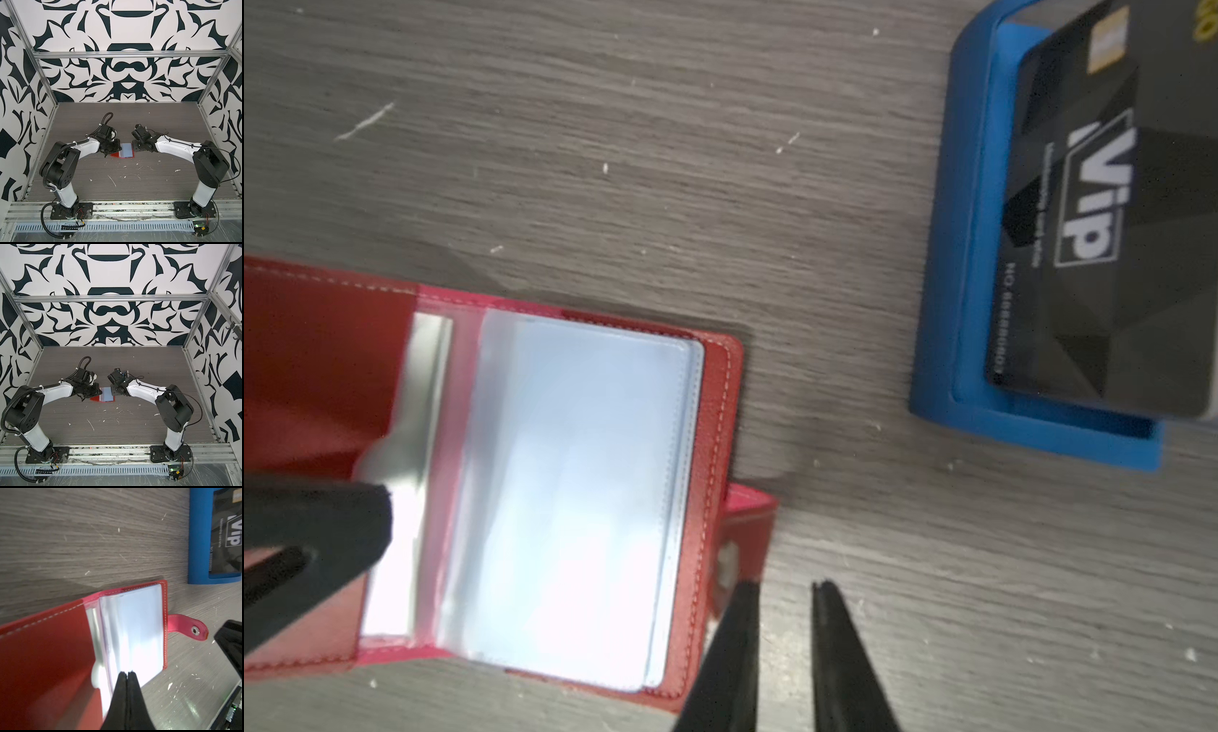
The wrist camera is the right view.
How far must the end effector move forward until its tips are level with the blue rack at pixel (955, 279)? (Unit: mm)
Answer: approx. 60 mm
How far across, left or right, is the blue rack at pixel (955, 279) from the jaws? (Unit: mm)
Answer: right: 45 mm
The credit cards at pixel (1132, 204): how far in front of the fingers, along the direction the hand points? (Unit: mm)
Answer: approx. 39 mm
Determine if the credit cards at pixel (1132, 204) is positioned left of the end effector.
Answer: no
